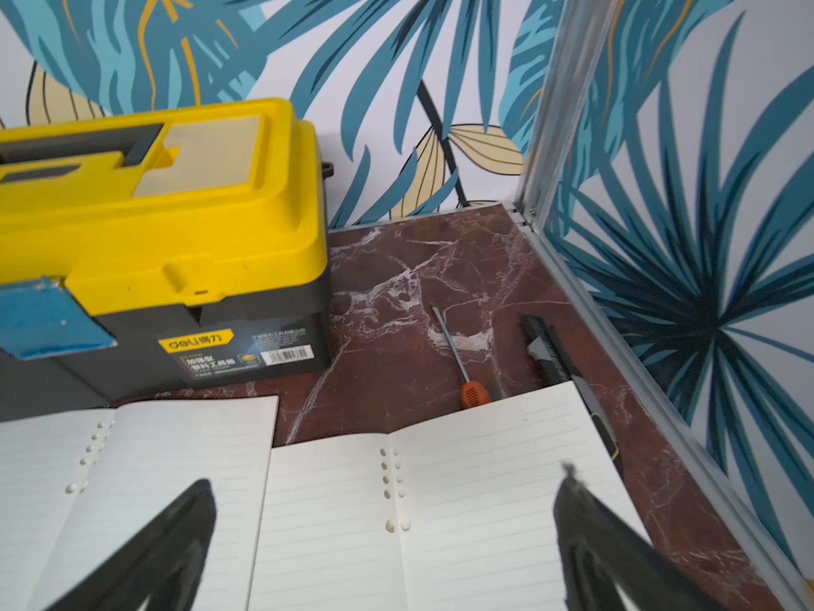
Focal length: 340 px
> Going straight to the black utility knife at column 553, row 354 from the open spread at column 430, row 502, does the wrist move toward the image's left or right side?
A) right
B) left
A
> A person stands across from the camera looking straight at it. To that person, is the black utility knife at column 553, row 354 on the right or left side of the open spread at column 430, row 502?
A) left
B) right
A
